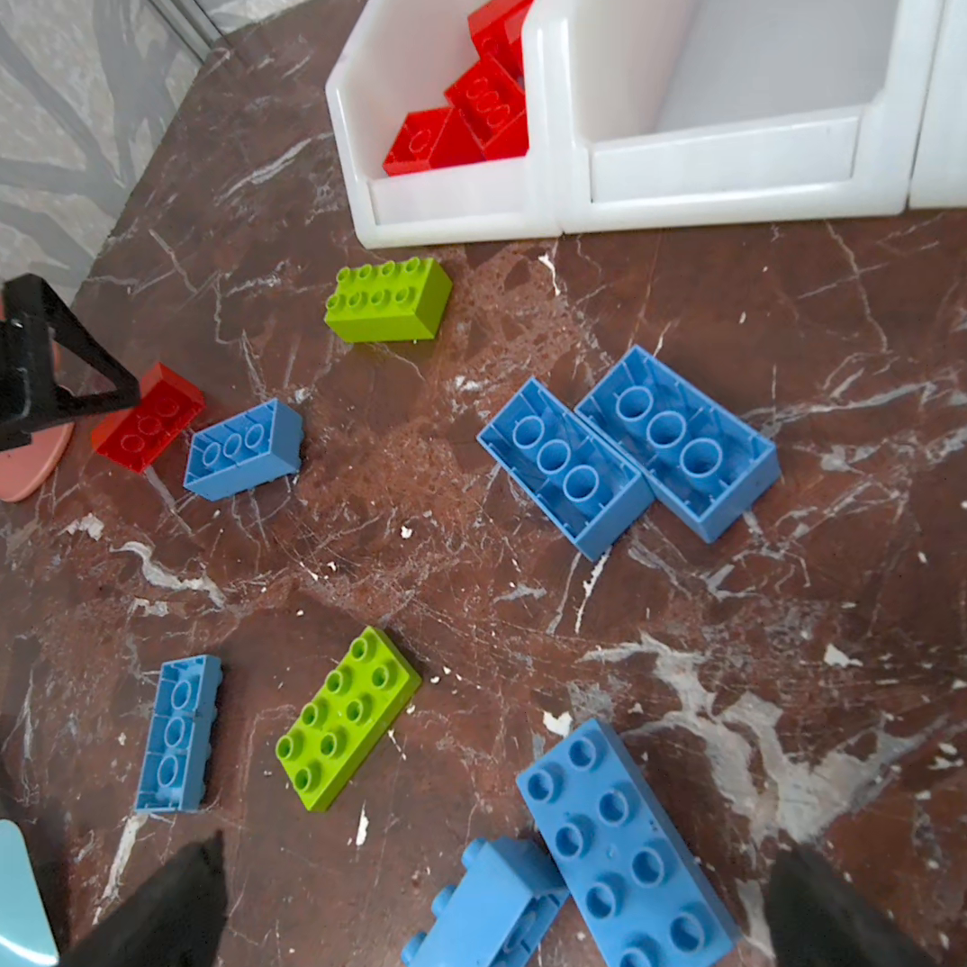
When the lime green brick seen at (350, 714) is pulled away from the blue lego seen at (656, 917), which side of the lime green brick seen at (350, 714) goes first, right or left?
left
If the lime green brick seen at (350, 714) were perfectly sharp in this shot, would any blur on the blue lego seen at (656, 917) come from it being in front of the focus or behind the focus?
in front of the focus
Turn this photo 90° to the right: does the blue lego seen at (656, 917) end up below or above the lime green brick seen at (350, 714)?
below
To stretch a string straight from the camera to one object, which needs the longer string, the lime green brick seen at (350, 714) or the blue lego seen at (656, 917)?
the lime green brick
